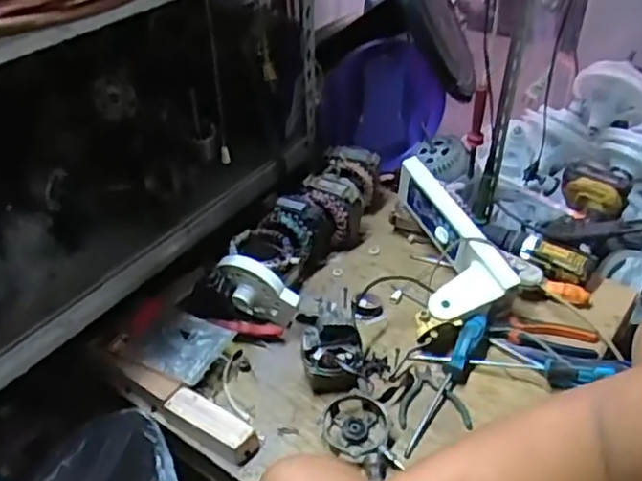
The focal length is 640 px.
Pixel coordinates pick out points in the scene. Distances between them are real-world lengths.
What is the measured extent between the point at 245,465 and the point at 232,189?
506 millimetres

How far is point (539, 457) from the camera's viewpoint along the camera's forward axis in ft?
1.124

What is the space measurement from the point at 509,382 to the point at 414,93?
1.928 ft

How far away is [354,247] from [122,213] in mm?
394

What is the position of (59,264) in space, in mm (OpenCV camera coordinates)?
(-384, 37, 964)

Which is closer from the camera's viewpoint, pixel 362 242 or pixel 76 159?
pixel 76 159

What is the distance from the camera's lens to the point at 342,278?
1.081m

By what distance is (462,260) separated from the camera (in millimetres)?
1029

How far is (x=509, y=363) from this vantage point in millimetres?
922

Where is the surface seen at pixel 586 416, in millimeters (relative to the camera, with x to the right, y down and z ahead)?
(148, 98, 343)

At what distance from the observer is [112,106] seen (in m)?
1.049

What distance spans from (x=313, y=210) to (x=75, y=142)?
1.252 ft

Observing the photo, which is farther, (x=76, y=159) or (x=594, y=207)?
(x=594, y=207)

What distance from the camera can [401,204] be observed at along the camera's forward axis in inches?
44.71

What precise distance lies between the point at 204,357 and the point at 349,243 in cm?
37.6

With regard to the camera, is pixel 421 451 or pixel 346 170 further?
pixel 346 170

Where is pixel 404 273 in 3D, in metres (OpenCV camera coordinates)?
(0.148, 0.060, 1.117)

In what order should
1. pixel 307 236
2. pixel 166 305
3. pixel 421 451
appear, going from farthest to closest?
1. pixel 307 236
2. pixel 166 305
3. pixel 421 451

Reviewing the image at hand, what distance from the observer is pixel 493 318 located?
38.06 inches

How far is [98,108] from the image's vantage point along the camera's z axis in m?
1.036

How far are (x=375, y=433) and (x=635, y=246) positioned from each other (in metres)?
0.691

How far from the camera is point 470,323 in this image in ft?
3.057

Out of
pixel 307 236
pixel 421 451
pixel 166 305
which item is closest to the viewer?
pixel 421 451
